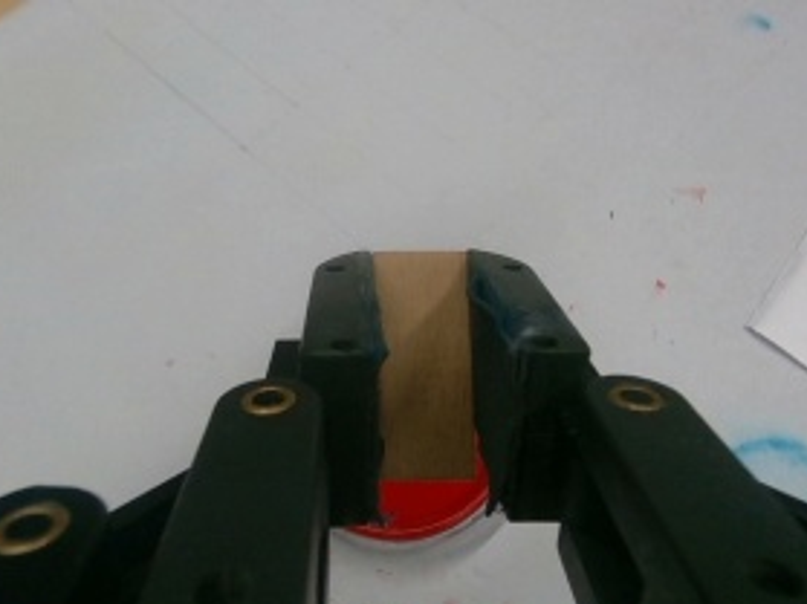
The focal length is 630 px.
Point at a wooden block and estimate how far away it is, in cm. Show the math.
Position in the image: (420, 278)
Edge pixels: (420, 251), (429, 479)
Size in the image = √((429 − 420)² + (479 − 251)²) = 228 px
Actual size ≈ 3.8 cm
Distance = focal length × actual size ÷ size in the image = 630 × 3.8 ÷ 228 = 10.5 cm
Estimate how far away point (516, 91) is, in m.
0.265
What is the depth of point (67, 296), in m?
0.243
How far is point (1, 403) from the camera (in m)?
0.227
